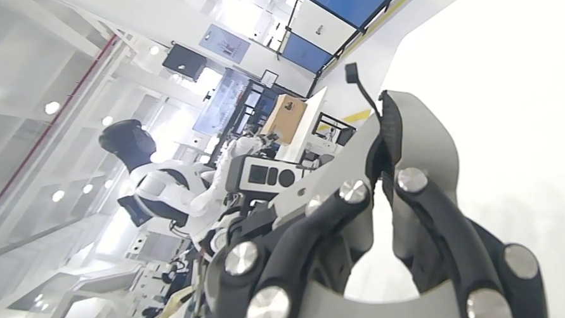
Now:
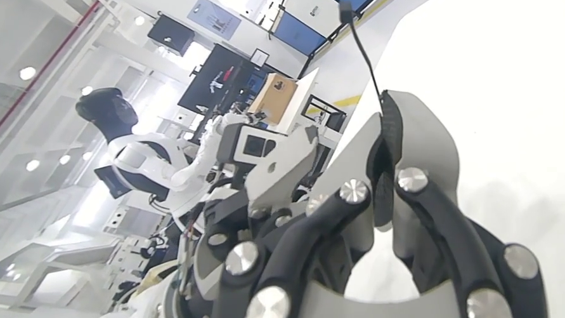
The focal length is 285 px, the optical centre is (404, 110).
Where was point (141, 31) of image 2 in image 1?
[156, 60]
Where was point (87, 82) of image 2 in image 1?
[107, 112]
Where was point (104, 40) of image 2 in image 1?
[122, 71]
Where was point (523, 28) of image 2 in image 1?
[520, 43]
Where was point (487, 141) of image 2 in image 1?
[493, 154]
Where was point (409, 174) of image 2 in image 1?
moved
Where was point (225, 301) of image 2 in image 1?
on the gripper
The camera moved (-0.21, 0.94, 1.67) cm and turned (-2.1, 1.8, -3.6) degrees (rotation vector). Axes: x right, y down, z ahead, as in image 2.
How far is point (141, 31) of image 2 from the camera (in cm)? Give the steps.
Same point in image 1: (156, 60)
Lens distortion: small
With the camera's turn undone = (156, 60) rotated by (2.1, -1.8, 3.6) degrees = (142, 31)
Parallax in x = 142 - 141 = 1 px, too small to triangulate
Depth by eye ≈ 421.4 cm
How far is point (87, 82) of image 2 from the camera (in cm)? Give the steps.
Same point in image 1: (107, 112)
Lens distortion: small
With the camera's turn undone = (107, 112) rotated by (2.1, -1.8, 3.6) degrees = (88, 82)
Parallax in x = 88 - 87 = 1 px, too small to triangulate
Depth by eye ≈ 408.4 cm
